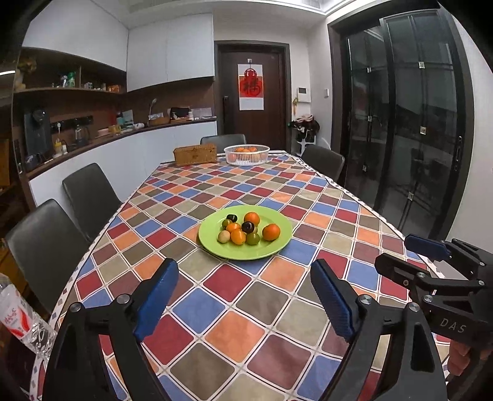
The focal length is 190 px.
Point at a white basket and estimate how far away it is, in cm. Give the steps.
Position in the image: (246, 154)
Endpoints: (225, 155), (268, 155)
Size in pixels = 268 − 225 = 43 px
True size ≈ 23.8 cm
Depth = focal length × true size / size in pixels = 190 × 23.8 / 43 = 105.2 cm
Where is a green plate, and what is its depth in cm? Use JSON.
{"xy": [277, 244], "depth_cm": 39.6}
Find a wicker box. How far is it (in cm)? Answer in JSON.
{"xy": [195, 154], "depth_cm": 104.6}
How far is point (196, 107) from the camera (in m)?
2.02
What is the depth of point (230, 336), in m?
0.23
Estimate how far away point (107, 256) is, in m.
0.38
